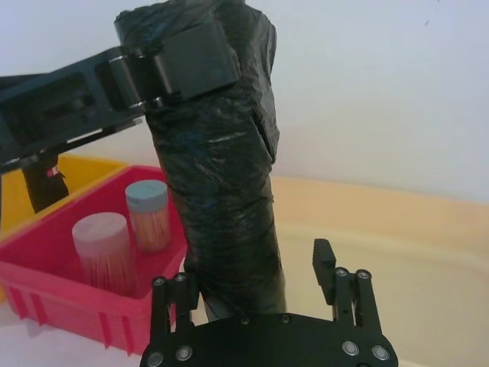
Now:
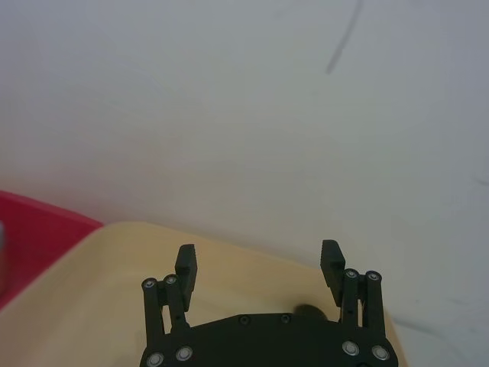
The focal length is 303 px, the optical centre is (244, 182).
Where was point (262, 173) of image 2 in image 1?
[378, 116]
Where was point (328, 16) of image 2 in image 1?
out of view
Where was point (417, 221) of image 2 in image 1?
out of view
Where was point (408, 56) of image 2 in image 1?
out of view
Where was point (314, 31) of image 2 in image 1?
out of view
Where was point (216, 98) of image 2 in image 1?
[328, 50]
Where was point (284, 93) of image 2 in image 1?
[396, 31]
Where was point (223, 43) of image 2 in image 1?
out of view
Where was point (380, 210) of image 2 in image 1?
out of view
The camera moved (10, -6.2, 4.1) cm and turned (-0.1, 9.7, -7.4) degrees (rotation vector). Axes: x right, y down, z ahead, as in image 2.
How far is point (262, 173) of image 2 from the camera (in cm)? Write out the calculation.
Match in image 1: (378, 116)
Lens distortion: small
With the camera's turn undone = (378, 116) rotated by (0.1, -9.7, 7.4) degrees = (327, 133)
Disparity in x = 327 - 262 = 65 px
Pixels from centre = 327 - 244 = 83 px
Depth = (focal length × move right - pixels from centre × move ahead) / disparity = (303 × 10 - 83 × 4.1) / 65 = (3030 - 340.3) / 65 = 2689.7 / 65 = 41.4 cm
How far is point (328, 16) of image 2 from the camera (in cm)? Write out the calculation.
Match in image 1: out of view, so can't triangulate
Depth by eye ≈ 33.2 cm
